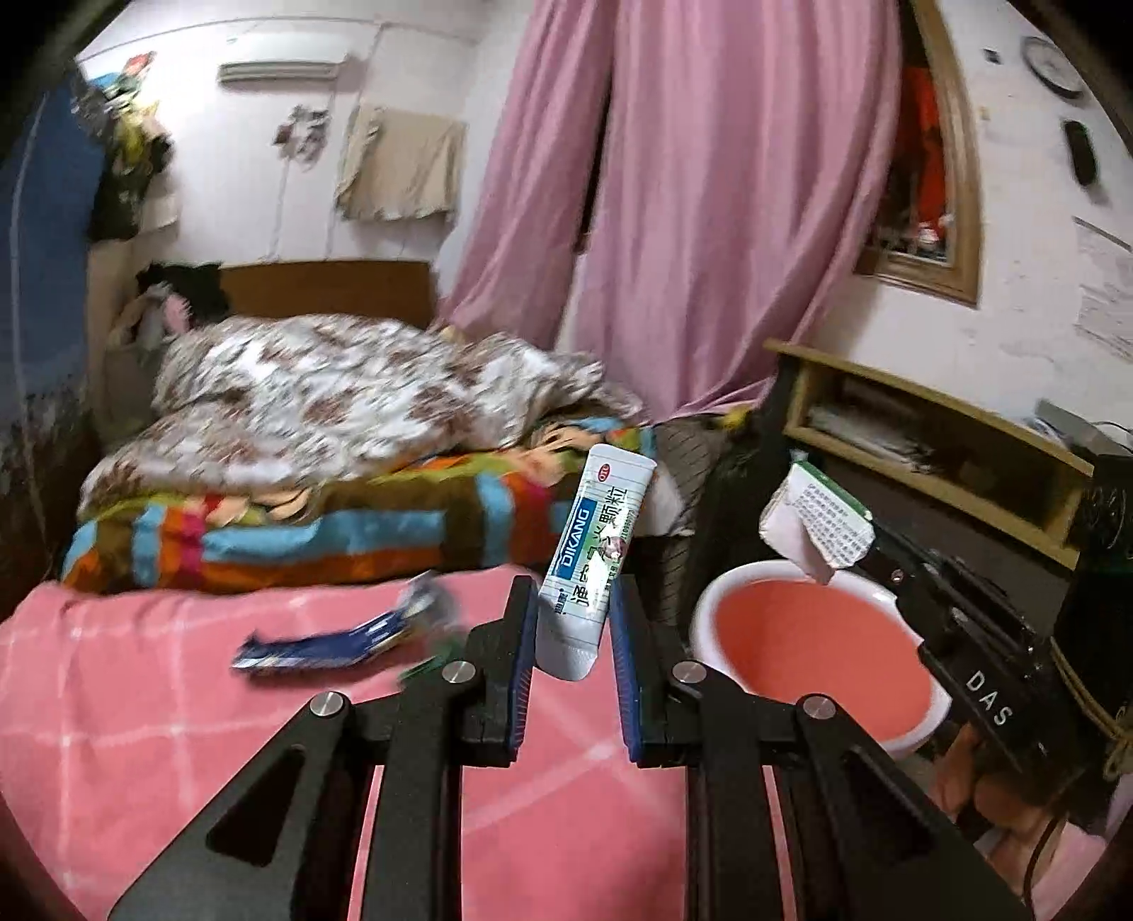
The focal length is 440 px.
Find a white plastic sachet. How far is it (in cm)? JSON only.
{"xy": [593, 560], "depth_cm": 13.0}
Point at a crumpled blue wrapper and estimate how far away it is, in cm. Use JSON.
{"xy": [326, 642], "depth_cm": 22.5}
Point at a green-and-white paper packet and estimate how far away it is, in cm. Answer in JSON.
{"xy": [815, 521], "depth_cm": 13.8}
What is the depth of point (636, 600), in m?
0.106
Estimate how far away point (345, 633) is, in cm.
23.8
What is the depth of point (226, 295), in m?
1.619
